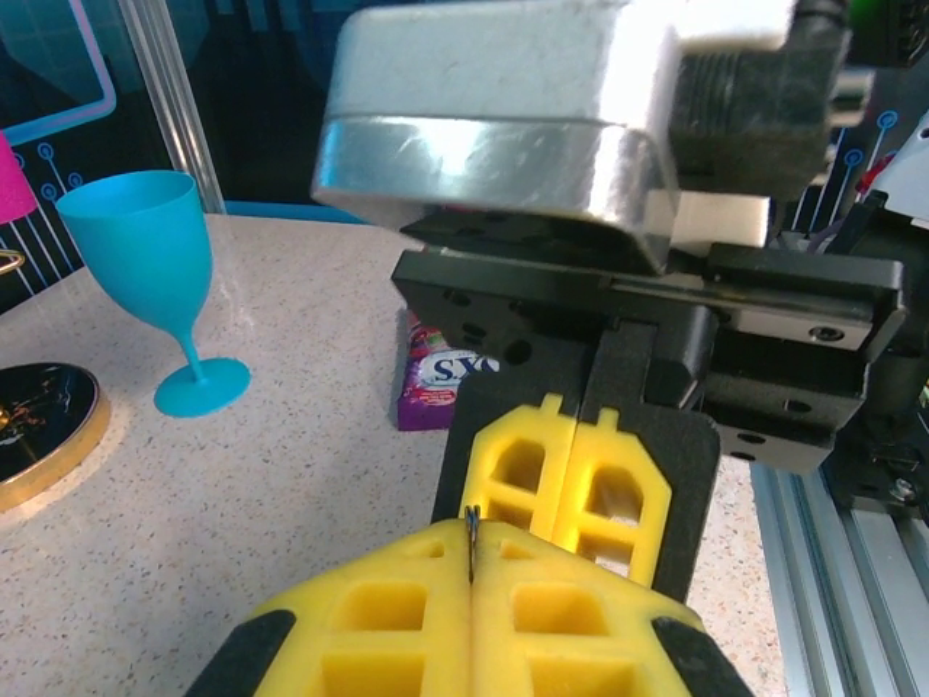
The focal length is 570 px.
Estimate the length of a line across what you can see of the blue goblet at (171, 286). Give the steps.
True size ≈ 18.1 cm
Opposite edges: (116, 176), (229, 401)
Size in the image = sqrt((229 - 116)^2 + (401 - 176)^2) = 252 px
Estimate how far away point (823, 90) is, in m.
0.057
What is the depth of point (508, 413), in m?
0.114
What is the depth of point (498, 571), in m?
0.073
